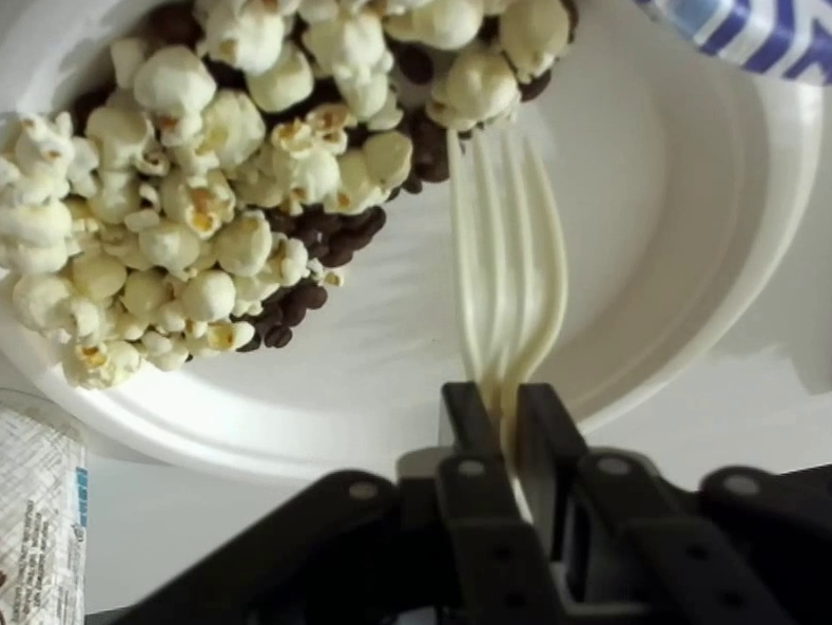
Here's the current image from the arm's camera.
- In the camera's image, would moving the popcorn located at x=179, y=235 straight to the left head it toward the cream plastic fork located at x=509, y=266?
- No.
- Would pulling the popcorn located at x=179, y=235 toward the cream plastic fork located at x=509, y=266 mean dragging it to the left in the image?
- No.
